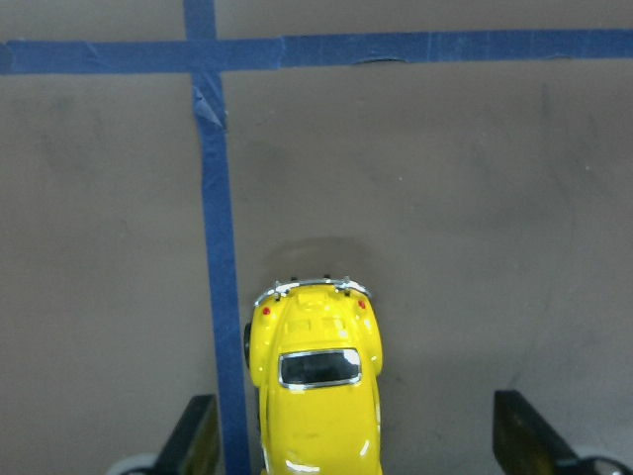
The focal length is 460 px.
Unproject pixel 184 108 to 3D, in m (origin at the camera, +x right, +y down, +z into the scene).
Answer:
(-0.048, -0.044, 0.158)

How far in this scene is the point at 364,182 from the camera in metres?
0.17

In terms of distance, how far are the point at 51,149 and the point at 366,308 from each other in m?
0.12

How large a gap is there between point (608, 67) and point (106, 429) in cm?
23.5

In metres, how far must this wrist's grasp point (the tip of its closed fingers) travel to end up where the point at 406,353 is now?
0.04

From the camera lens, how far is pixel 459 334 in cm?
18.3

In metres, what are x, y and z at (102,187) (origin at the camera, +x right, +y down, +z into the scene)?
(-0.077, -0.017, 0.161)

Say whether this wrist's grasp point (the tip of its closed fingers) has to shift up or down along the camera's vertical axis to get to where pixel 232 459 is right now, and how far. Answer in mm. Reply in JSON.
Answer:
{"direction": "down", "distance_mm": 32}

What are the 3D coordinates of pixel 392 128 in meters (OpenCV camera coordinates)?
(0.025, -0.038, 0.165)

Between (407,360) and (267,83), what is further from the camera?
(407,360)

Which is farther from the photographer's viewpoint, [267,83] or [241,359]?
[241,359]

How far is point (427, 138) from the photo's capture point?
166mm

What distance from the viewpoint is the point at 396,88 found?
0.16 meters

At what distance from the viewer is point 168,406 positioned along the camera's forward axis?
0.589ft

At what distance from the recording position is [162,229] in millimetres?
166

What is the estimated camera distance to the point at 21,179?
158mm

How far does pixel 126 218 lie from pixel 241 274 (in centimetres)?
4.6

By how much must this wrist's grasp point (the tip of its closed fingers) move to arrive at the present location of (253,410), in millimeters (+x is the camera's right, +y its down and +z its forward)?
(-38, 10, 23)

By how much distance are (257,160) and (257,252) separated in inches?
1.33

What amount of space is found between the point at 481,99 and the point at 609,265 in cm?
8.6

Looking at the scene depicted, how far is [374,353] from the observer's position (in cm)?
15.7

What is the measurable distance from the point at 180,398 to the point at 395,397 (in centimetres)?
8.6

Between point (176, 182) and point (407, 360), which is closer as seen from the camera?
point (176, 182)

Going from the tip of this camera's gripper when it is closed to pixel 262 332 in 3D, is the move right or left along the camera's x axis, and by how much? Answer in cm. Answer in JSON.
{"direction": "left", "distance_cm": 3.1}

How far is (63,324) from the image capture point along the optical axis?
17.0 centimetres
